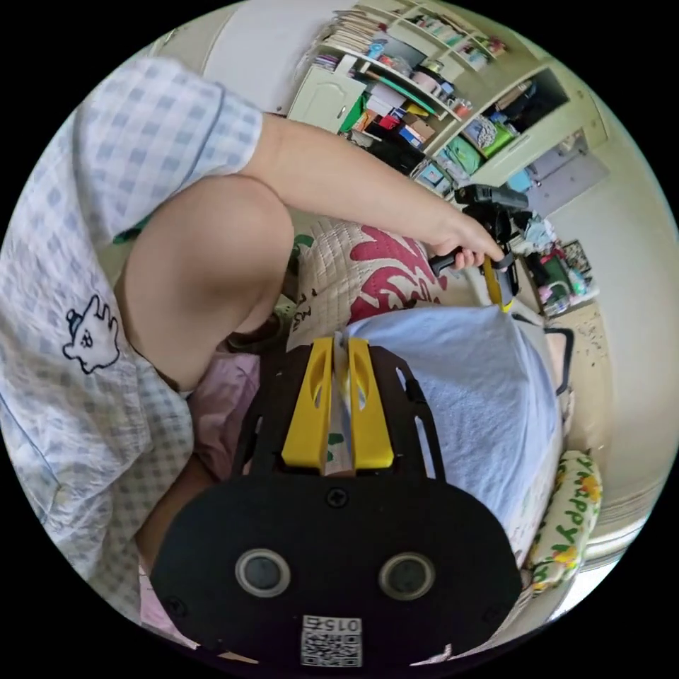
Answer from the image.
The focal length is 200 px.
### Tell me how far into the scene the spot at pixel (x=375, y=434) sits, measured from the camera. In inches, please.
Around 2.6 inches.

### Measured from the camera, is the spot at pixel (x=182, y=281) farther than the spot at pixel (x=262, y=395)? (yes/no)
yes

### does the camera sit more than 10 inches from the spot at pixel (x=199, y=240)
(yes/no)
no

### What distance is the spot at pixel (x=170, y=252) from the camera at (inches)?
That's 5.0 inches.

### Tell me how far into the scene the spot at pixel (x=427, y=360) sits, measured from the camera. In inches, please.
Estimated at 7.4 inches.

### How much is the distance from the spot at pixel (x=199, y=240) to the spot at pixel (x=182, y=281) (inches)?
About 1.7 inches.

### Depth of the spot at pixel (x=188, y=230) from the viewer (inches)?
The depth is 4.9 inches.

